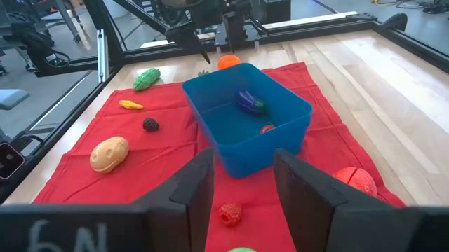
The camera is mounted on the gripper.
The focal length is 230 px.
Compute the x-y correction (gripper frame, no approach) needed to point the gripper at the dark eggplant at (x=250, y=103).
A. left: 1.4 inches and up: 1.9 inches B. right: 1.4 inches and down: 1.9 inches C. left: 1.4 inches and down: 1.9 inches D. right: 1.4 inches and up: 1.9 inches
B
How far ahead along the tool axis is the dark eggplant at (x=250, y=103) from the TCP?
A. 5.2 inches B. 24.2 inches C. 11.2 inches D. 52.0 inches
C
